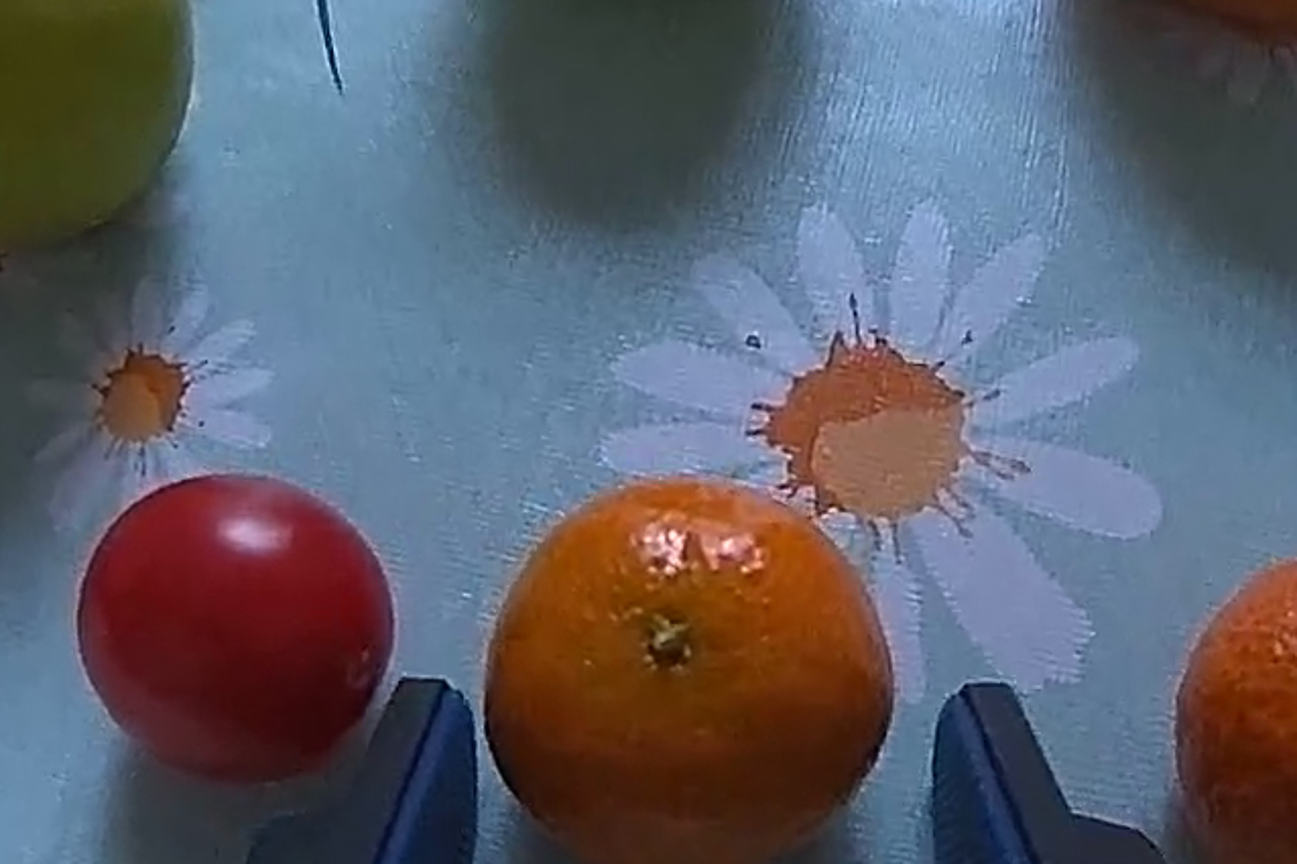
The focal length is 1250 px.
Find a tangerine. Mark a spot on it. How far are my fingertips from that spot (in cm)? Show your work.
Where the fingertips would meet: pixel (704, 750), depth ≈ 12.9 cm
Tangerine: pixel (686, 653), depth ≈ 9.9 cm
Forward = object depth - fingertip depth = 9.9 - 12.9 = -3.0 cm
Right of the fingertips ≈ -0.2 cm
Down from the fingertips ≈ -1.7 cm
Distance = √(forward² + right² + down²) = √((-3.0)² + (-0.2)² + (-1.7)²) = 3.5 cm
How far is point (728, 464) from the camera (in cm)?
14.2
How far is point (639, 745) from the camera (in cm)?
9.9
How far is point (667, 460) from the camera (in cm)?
14.2
